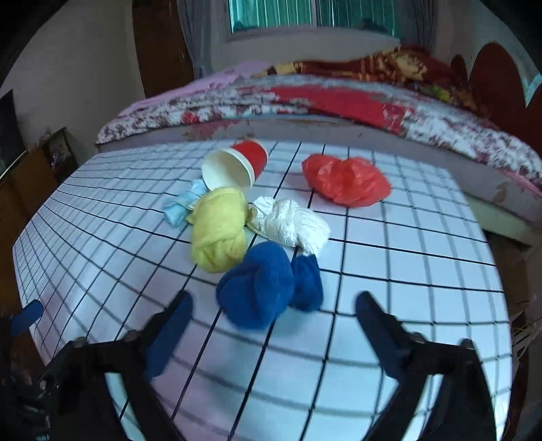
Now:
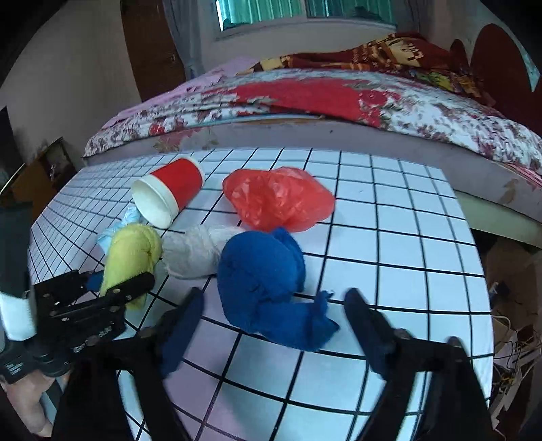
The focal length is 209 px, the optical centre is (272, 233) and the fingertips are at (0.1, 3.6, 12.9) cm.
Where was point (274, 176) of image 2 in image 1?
[355, 161]
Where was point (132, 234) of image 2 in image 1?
[232, 193]
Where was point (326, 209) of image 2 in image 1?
[387, 189]
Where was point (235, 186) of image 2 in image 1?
[319, 166]
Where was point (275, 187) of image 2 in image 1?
[355, 169]
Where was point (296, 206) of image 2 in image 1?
[371, 185]
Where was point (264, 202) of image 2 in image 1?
[345, 181]
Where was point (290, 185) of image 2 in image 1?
[365, 170]
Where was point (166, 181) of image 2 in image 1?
[246, 155]
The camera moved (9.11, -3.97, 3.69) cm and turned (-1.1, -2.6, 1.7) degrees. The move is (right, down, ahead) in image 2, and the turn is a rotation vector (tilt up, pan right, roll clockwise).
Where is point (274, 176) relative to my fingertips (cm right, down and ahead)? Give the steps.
Same point in image 1: (355, 161)
Lens distortion: too large to triangulate
Estimated depth ≈ 15.7 cm
Right of the camera = (x - centre x) · depth / focal length = (274 - 272) · 15.7 / 209 = 0.2 cm
Down from the camera = (y - centre y) · depth / focal length = (176 - 233) · 15.7 / 209 = -4.3 cm
From the fingertips = (right, down, depth) - fingertips = (0.2, -4.3, 15.7) - (0.1, 3.6, 12.9) = (0.1, -7.9, 2.8) cm
Between the fingers? no
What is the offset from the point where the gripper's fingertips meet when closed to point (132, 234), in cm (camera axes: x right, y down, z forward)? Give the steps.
Same point in image 1: (232, 193)
Lens distortion: too large to triangulate
Estimated depth ≈ 15.2 cm
Right of the camera ≈ -12.3 cm
Down from the camera ≈ 0.1 cm
From the fingertips = (right, down, depth) - fingertips = (-12.3, 0.1, 15.2) - (0.1, 3.6, 12.9) = (-12.4, -3.5, 2.3) cm
Between the fingers? no
